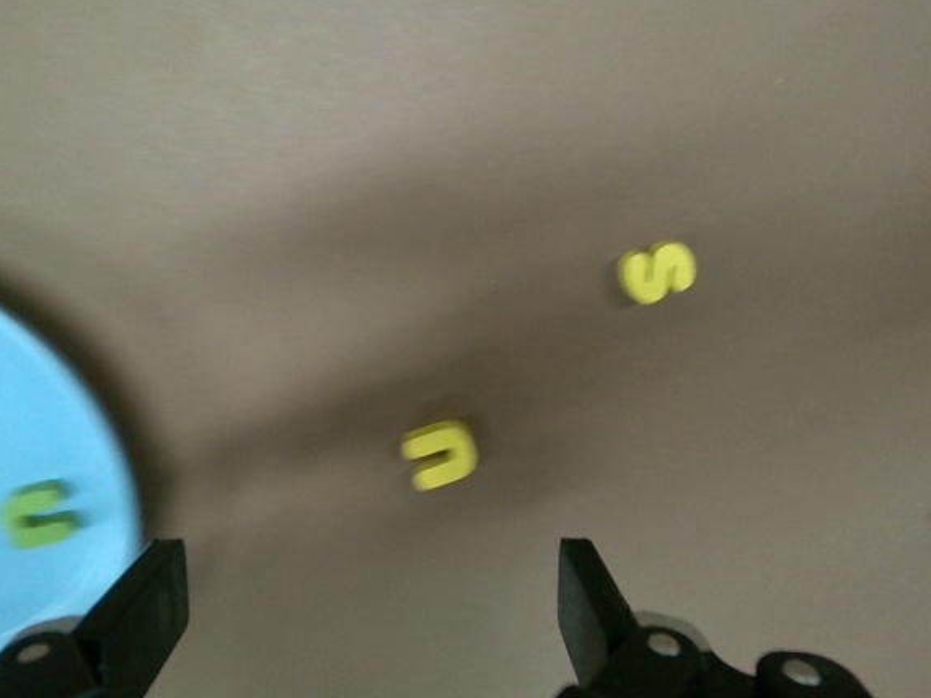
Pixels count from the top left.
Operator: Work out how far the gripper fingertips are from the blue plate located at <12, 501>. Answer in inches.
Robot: around 6.3 inches
